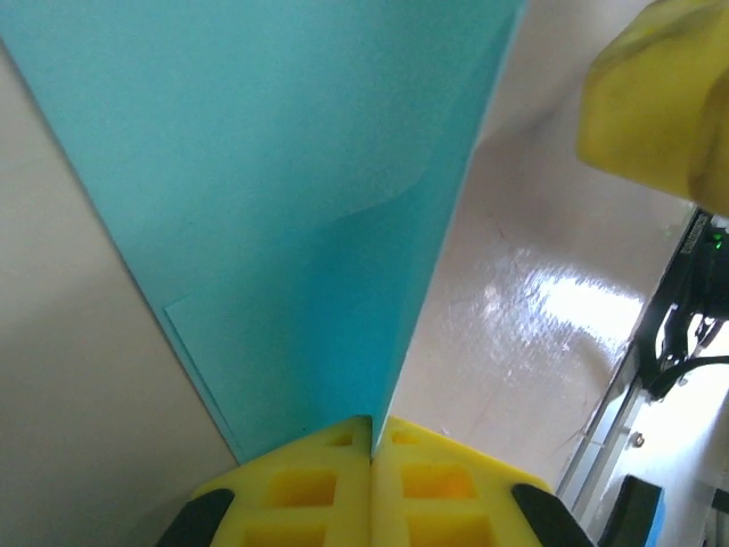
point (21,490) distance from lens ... 6.5 cm
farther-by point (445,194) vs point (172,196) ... 4.9 cm
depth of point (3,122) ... 5.8 cm
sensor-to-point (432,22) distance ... 10.9 cm
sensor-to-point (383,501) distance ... 6.1 cm
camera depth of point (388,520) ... 5.7 cm
